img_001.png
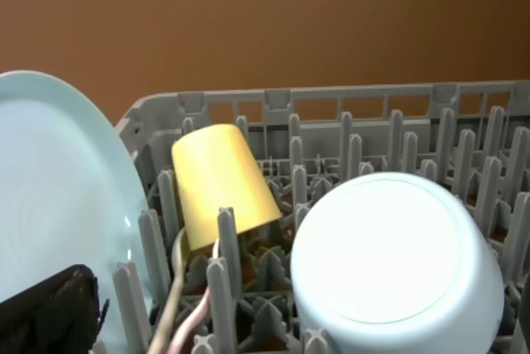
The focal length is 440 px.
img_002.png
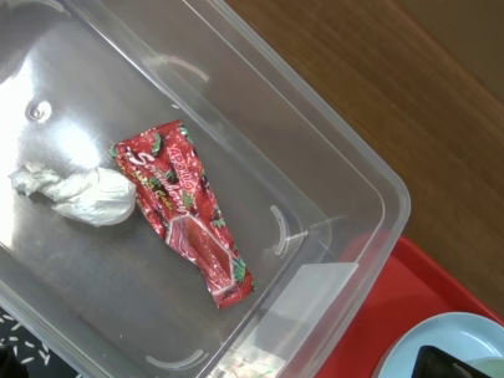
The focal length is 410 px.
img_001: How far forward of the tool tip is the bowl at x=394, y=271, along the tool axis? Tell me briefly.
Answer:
Around 94 millimeters to go.
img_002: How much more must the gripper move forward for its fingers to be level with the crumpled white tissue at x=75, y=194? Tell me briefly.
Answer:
Around 159 millimeters to go.
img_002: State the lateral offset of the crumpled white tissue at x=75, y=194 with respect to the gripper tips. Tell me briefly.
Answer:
It's 88 millimeters to the left.
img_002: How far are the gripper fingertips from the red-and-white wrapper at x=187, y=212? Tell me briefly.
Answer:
194 millimeters, roughly.
